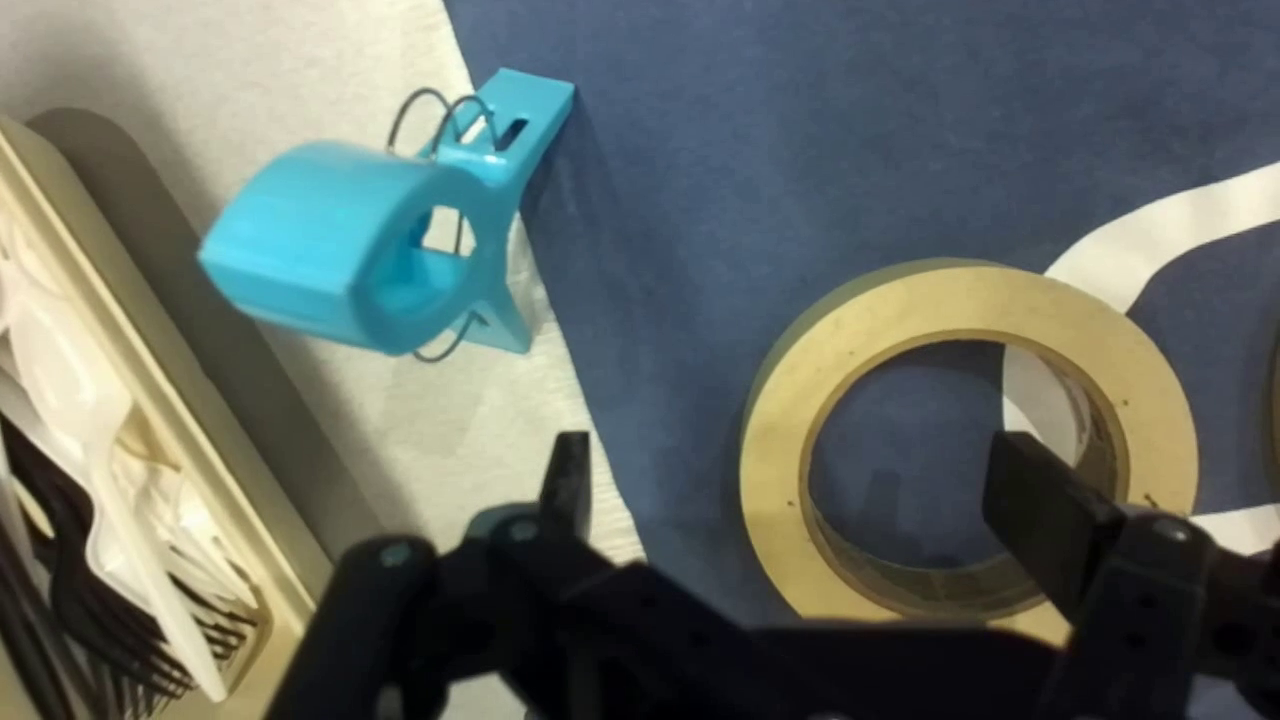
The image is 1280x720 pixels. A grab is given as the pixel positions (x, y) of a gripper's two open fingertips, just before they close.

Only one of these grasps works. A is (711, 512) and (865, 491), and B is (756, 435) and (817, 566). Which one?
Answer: A

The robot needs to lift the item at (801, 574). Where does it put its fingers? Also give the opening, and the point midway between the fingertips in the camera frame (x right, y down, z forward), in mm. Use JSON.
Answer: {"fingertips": [[1005, 394], [1149, 297]], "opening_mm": 43, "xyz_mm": [117, -4, 198]}

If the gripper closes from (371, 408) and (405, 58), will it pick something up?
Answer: Yes

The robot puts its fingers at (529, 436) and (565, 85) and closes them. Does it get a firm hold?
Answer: No

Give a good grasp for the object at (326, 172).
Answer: [[375, 407], [394, 59]]

